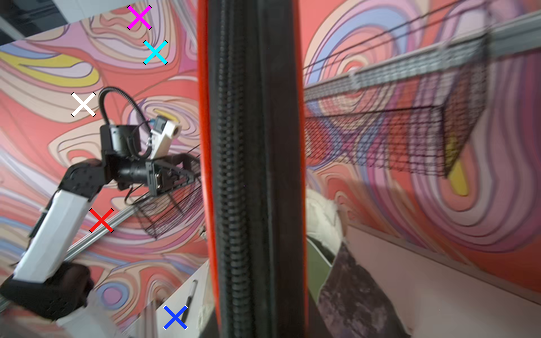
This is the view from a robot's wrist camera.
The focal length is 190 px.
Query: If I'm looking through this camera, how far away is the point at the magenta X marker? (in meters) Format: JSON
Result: {"estimate_m": 0.674}
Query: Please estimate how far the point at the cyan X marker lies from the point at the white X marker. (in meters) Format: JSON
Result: {"estimate_m": 0.296}
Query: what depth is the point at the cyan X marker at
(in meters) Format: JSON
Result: {"estimate_m": 0.714}
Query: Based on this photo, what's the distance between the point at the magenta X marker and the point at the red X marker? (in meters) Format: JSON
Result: {"estimate_m": 0.696}
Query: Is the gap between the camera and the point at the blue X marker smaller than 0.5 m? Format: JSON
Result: {"estimate": false}
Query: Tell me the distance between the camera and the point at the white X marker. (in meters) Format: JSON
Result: {"estimate_m": 0.625}
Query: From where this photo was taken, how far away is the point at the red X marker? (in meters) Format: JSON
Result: {"estimate_m": 0.691}
